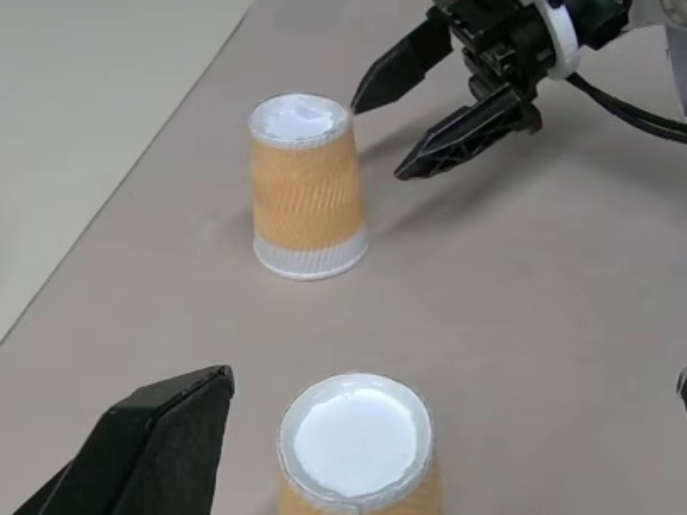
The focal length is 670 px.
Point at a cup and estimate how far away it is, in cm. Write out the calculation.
Pixel: (306, 169)
Endpoints: (305, 96), (311, 280)
Apparent span = sqrt((311 - 305)^2 + (280 - 96)^2) = 184 px
Physical span: about 10.0 cm
Distance = focal length * physical span / apparent span = 670 * 10.0 / 184 = 36.4 cm
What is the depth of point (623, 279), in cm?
38.3
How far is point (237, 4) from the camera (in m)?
0.651
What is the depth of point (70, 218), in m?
0.422
